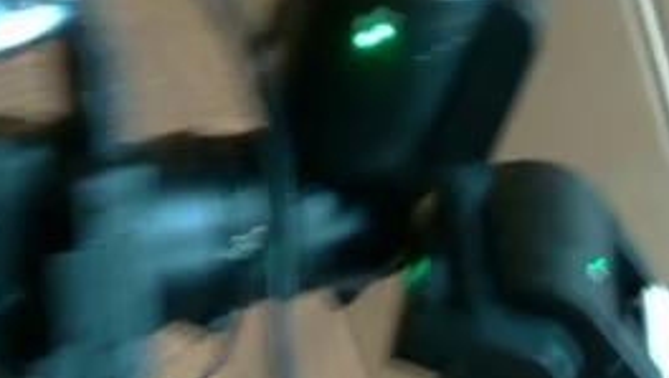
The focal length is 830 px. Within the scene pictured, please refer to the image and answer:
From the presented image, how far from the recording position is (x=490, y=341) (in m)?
0.246

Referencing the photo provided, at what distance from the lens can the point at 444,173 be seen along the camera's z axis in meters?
0.257

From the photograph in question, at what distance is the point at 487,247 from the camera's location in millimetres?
254

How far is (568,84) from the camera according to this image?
0.935m

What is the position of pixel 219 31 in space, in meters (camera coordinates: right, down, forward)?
(-0.140, -0.185, 1.003)

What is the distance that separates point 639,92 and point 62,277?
2.673ft

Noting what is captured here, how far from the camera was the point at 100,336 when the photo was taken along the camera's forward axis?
202 millimetres

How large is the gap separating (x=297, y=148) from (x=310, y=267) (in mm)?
38

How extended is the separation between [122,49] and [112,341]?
2.144ft

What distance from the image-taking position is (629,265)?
0.291 meters

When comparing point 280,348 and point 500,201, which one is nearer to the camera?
point 500,201

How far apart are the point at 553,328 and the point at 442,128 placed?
0.225ft

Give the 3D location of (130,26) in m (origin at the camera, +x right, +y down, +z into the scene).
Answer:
(-0.208, -0.162, 0.843)

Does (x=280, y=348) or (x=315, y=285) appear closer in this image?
(x=315, y=285)

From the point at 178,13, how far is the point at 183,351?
1.270 feet

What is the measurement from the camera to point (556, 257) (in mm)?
251

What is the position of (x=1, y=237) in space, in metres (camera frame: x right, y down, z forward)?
(-0.086, 0.012, 0.206)

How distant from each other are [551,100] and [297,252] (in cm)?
74.4

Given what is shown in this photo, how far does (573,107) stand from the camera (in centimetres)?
93.7

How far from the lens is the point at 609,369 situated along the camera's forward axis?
259mm
